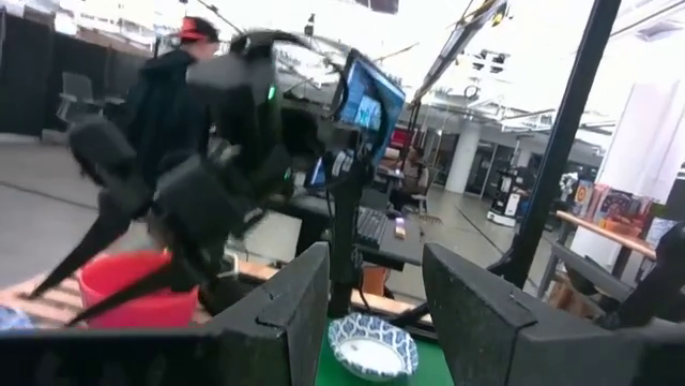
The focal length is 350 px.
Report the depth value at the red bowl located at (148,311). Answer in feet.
Around 1.0 ft.

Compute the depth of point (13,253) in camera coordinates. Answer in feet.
Around 7.9 ft.

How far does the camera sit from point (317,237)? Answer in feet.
Around 4.0 ft.

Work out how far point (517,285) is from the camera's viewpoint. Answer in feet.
Around 2.5 ft.

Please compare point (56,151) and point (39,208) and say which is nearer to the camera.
Point (39,208).

